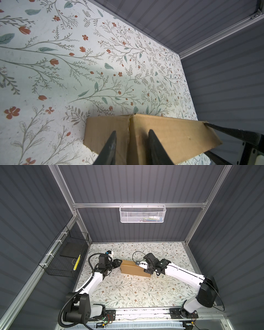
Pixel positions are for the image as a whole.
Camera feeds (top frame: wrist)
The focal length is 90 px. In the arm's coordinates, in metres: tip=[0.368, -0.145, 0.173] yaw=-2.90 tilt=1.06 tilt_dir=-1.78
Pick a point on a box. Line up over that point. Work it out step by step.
Box: at (171, 135)
Going straight down, the gripper lands at: (131, 136)
Gap right in the image ≈ 0.051 m
Gap up in the image ≈ -0.001 m
Image right, in the arm's axes = (cos(yaw), sin(yaw)) = (cos(-2.90), sin(-2.90)) = (-0.971, -0.239)
Image up, in the arm's axes = (-sin(yaw), cos(yaw)) = (0.239, -0.971)
Move = gap right × image right + gap up × image up = 0.051 × (-0.971, -0.239) + (-0.001) × (0.239, -0.971) = (-0.050, -0.011) m
Goal = tip + move = (0.368, -0.145) + (-0.050, -0.011) = (0.318, -0.156) m
Distance to move = √((-0.050)² + (-0.011)²) = 0.051 m
Already lined up (within 0.02 m)? 0.051 ≥ 0.02, so no
